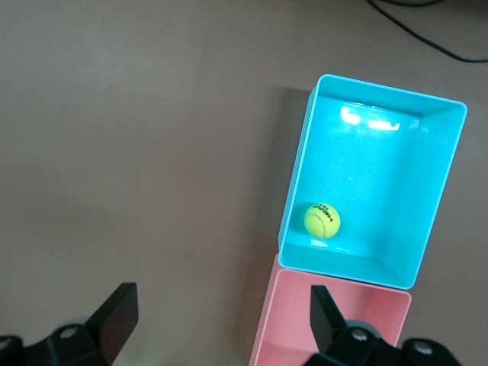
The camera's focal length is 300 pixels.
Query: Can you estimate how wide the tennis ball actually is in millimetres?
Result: about 64 millimeters
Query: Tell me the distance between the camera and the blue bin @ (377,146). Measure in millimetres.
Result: about 571 millimeters
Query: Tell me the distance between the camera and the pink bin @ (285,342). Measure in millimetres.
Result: about 634 millimeters
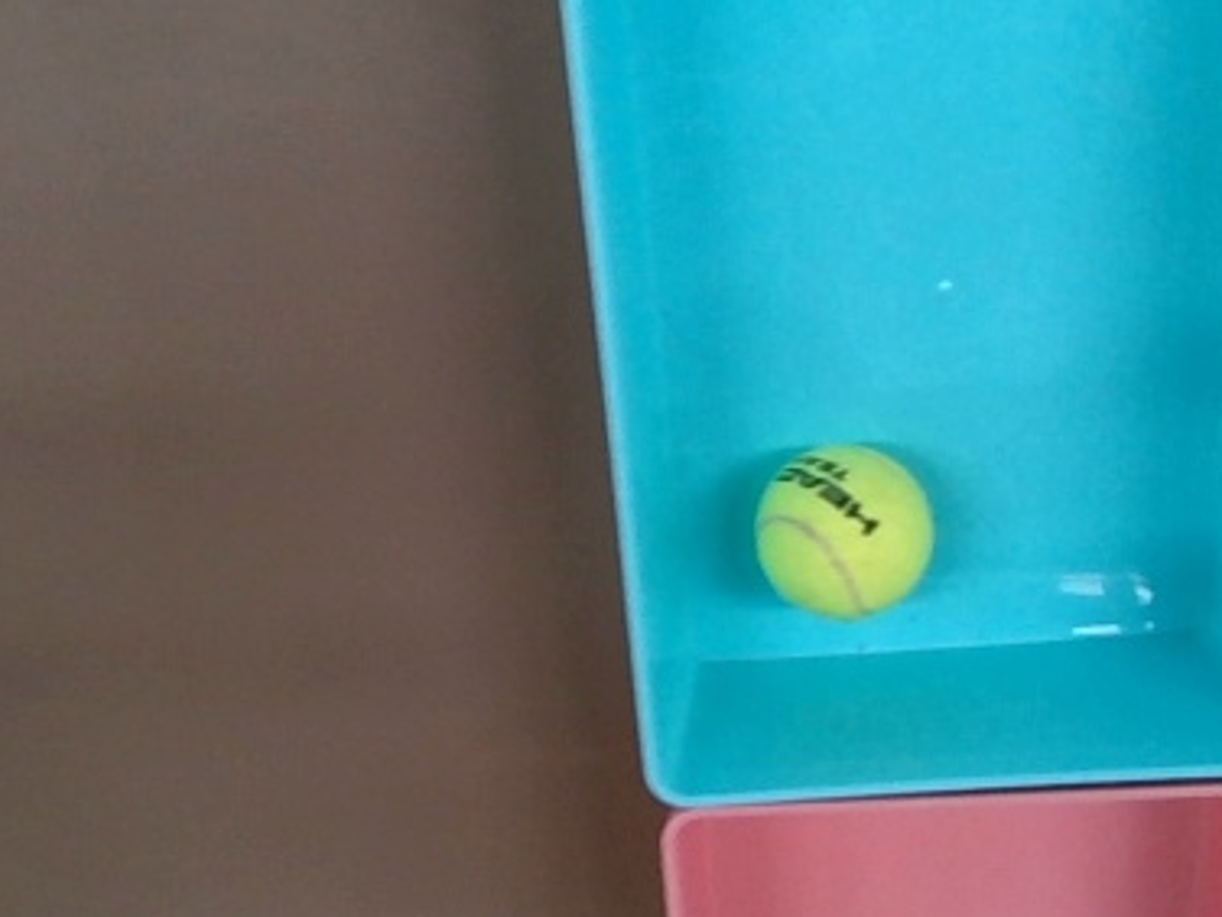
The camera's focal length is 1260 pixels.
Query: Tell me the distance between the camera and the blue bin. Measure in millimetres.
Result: about 459 millimeters
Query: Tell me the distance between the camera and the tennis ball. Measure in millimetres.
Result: about 450 millimeters
